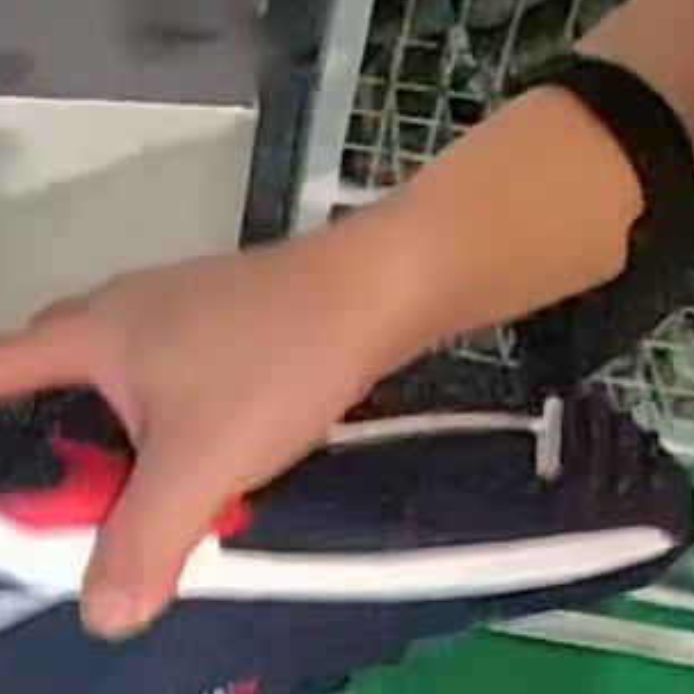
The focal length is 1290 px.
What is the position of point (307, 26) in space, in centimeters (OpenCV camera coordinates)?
(-3.3, -26.0, 104.6)

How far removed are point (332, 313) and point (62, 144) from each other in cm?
74.3

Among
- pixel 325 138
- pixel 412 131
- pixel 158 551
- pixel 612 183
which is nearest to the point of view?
pixel 158 551

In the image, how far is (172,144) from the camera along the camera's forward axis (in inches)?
43.24

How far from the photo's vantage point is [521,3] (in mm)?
1354

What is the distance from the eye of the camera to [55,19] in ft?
3.260

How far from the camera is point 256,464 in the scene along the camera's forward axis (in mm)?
389

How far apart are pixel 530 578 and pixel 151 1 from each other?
0.705 metres

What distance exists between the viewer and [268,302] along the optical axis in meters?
0.389

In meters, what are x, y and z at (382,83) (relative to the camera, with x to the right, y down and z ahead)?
(0.036, -0.274, 1.353)

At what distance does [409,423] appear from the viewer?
1.472 feet

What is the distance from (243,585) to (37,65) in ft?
2.365

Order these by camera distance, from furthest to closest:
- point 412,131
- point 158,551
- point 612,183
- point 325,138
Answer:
point 412,131, point 325,138, point 612,183, point 158,551

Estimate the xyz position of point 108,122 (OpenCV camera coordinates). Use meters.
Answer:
(-0.201, -0.190, 1.071)

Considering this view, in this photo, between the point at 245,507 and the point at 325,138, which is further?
the point at 325,138

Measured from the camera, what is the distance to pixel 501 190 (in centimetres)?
41.7

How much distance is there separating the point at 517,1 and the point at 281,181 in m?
0.383

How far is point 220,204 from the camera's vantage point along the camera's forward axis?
114.7 centimetres

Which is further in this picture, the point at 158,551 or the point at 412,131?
the point at 412,131

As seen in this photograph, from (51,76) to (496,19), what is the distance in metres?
0.571

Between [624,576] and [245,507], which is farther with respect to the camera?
[624,576]

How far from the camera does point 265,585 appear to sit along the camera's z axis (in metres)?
0.403

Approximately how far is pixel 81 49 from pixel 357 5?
0.733ft
